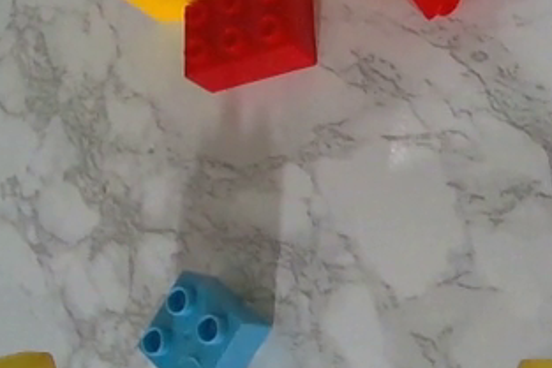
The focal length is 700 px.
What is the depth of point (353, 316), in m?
0.23
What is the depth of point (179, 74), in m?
0.29
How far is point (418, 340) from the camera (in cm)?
21.2
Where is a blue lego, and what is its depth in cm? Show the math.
Pixel: (205, 335)
Edges: (157, 311), (246, 365)
Size in pixels = sqrt((246 - 157)**2 + (365 - 311)**2) = 104 px
Real size ~ 3.6 cm
Distance = focal length * real size / size in pixels = 700 * 3.6 / 104 = 24.2 cm
